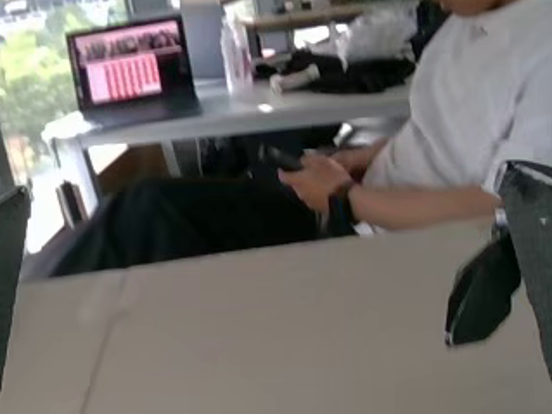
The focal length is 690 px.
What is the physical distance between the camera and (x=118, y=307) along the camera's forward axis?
0.66 m

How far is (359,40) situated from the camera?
1490 millimetres

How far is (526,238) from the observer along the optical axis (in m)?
0.10

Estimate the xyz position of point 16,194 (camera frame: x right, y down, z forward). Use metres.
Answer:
(-0.038, -0.002, 0.097)

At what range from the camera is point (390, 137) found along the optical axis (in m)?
1.18

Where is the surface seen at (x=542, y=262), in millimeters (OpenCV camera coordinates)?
(36, 7, 97)

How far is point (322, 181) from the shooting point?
1.04 metres

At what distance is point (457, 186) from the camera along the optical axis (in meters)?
0.98

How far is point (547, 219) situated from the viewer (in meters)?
0.10

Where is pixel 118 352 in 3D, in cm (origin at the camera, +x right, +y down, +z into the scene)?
(-13.4, 12.4, 57.6)

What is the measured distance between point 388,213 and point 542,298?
2.901 feet

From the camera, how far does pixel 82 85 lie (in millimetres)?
1300

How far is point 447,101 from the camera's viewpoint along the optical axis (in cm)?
99.8

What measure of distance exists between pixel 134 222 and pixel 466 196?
1.555 ft
